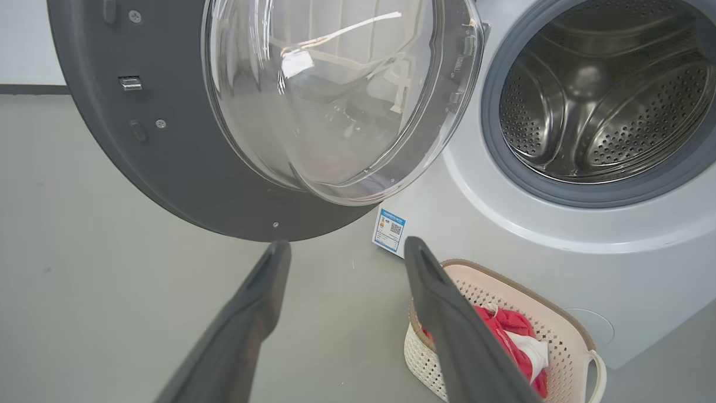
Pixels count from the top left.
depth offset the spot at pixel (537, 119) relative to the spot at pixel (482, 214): 11 centimeters.
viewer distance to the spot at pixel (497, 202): 58 centimeters.
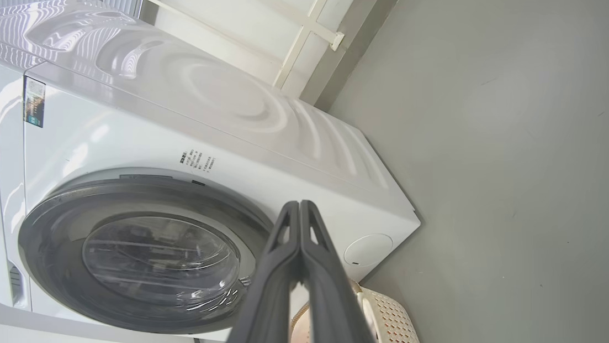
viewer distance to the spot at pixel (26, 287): 48 centimeters.
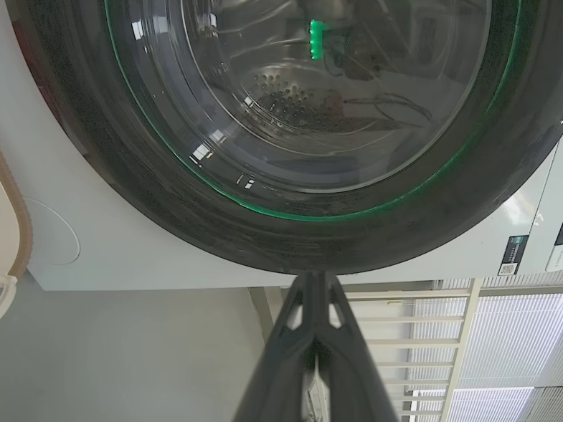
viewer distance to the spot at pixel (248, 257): 43 centimeters.
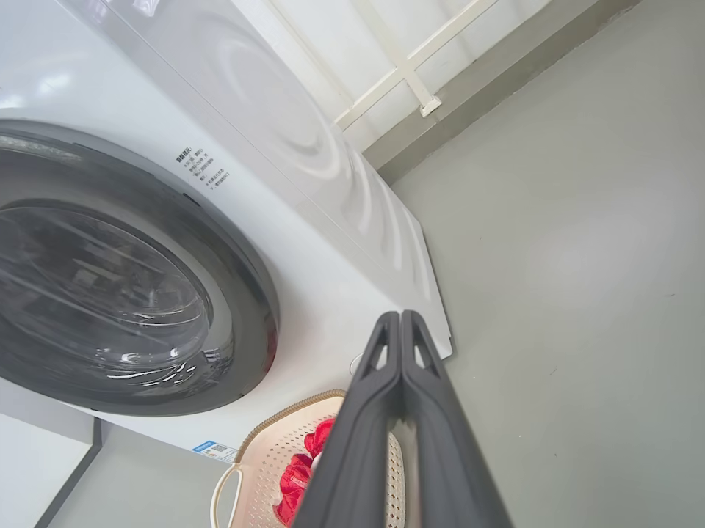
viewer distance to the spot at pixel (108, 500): 136 centimeters.
